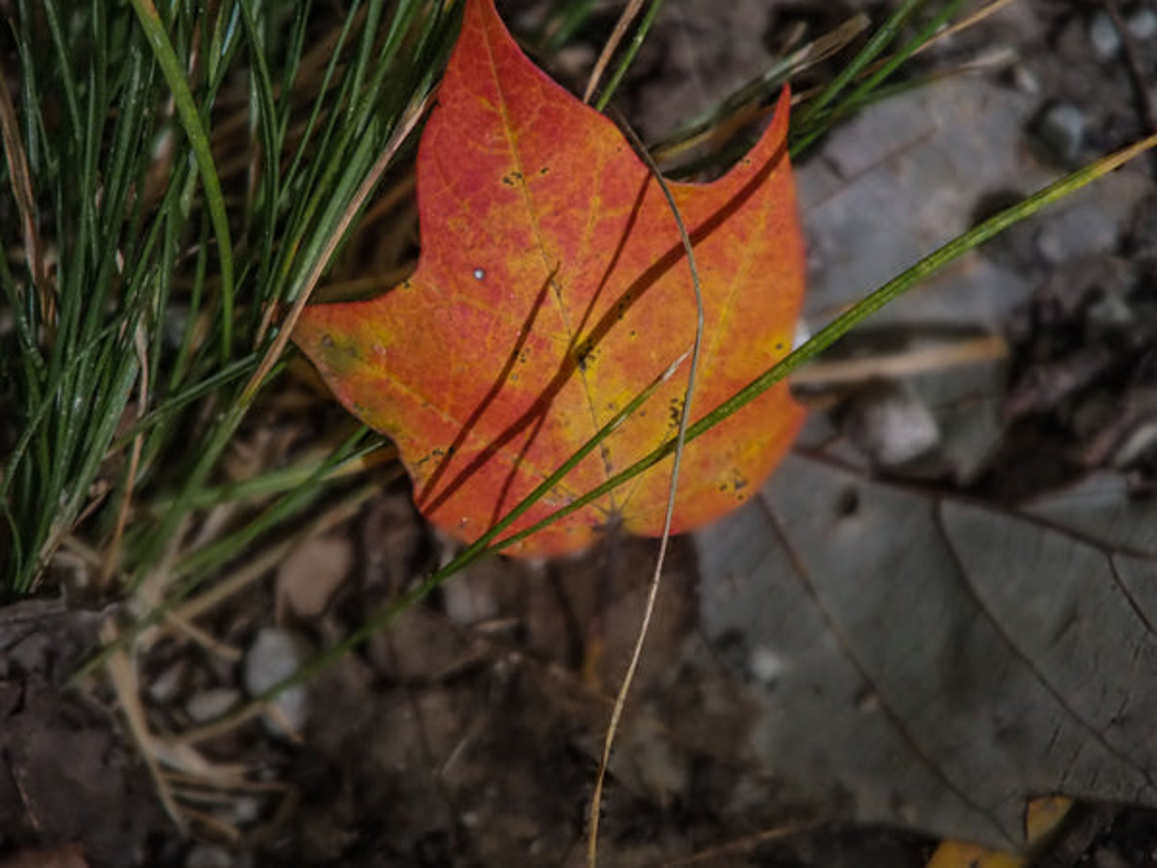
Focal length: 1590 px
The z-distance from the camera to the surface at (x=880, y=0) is 21.9cm.
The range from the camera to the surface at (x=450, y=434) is 17.9cm.
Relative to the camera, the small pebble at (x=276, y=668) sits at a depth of 20.2cm.
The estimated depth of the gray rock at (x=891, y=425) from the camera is 20.2cm.
